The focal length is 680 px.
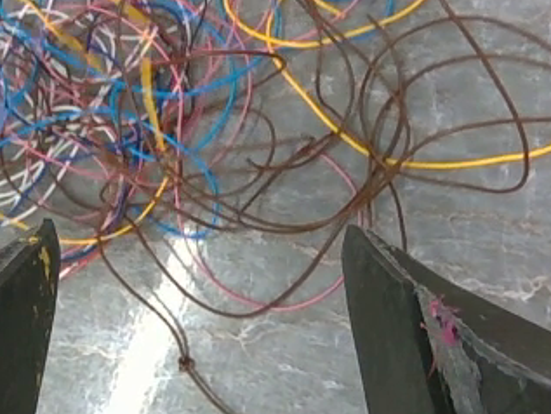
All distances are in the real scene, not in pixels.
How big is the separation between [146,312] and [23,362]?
22.3 centimetres

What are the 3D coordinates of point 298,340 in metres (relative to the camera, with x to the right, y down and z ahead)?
(0.010, 0.061, 0.326)

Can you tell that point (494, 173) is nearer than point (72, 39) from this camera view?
Yes

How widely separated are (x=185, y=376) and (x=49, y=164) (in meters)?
0.132

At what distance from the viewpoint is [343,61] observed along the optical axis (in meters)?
0.345

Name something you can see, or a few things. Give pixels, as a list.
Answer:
- cables (178, 79)
- loose brown strand (186, 360)

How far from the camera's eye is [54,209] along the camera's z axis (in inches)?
13.96

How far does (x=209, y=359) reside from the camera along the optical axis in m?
0.331

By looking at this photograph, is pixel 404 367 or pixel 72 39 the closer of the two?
pixel 404 367

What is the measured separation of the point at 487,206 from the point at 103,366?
200mm

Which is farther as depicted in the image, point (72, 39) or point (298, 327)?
point (72, 39)

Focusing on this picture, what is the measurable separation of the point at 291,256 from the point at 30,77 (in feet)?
0.583

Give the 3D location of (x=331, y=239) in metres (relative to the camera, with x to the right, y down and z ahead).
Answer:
(0.026, 0.015, 0.331)

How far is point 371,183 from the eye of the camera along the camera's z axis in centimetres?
33.3

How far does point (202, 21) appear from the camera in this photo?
354mm

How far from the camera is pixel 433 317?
0.321 feet

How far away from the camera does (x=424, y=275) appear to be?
117 mm

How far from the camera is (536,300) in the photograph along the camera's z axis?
313 millimetres
